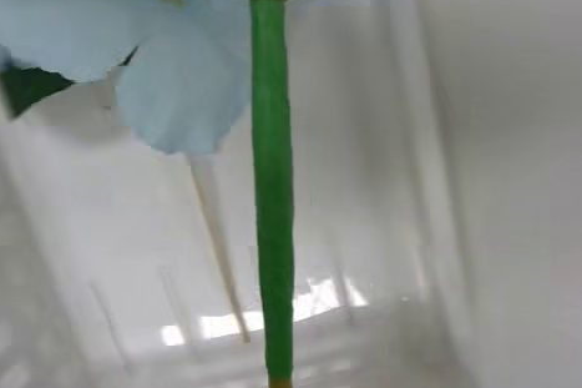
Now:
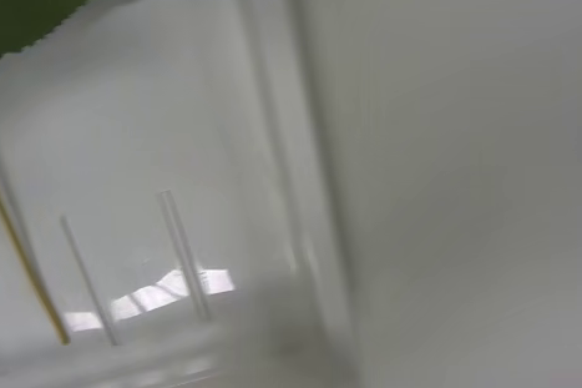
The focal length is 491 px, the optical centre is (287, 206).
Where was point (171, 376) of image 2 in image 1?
[321, 371]
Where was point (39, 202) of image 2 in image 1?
[234, 234]
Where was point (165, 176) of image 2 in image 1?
[325, 215]
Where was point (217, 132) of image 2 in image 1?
[365, 183]
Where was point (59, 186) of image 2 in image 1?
[249, 222]
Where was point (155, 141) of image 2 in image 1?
[319, 190]
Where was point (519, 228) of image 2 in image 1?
out of view
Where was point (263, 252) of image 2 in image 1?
[397, 275]
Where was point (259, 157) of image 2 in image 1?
[397, 201]
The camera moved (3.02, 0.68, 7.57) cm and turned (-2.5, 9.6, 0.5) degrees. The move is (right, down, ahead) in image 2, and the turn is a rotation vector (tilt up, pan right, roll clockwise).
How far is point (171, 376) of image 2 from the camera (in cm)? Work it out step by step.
Match in image 1: (321, 371)
Lens distortion: small
With the camera's turn undone = (321, 371) rotated by (2.5, -9.6, -0.5) degrees = (240, 348)
Shift in x = 240 - 171 = 69 px
Pixels from centre = 240 - 287 = -47 px
Depth = (focal length × move right - pixels from centre × move ahead) / shift = (491 × 3.02 - (-47) × 7.57) / 69 = (1482.82 - (-355.79)) / 69 = 1838.61 / 69 = 26.6 cm
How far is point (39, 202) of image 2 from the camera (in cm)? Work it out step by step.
Match in image 1: (234, 234)
Lens distortion: small
With the camera's turn undone = (234, 234) rotated by (2.5, -9.6, -0.5) degrees = (149, 214)
Shift in x = 149 - 39 = 110 px
Pixels from centre = 149 - 287 = -138 px
Depth = (focal length × move right - pixels from centre × move ahead) / shift = (491 × 3.02 - (-138) × 7.57) / 110 = (1482.82 - (-1044.66)) / 110 = 2527.48 / 110 = 23.0 cm
